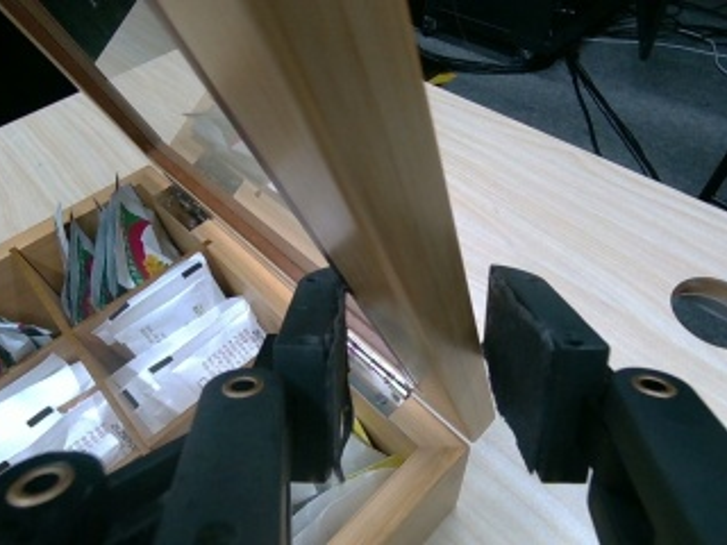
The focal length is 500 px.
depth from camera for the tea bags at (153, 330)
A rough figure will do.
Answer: about 0.23 m
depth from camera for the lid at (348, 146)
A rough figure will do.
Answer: about 0.06 m
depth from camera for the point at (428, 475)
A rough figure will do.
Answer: about 0.16 m
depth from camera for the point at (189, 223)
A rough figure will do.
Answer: about 0.25 m
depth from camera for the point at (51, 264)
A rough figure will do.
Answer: about 0.25 m
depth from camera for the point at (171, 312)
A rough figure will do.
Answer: about 0.23 m
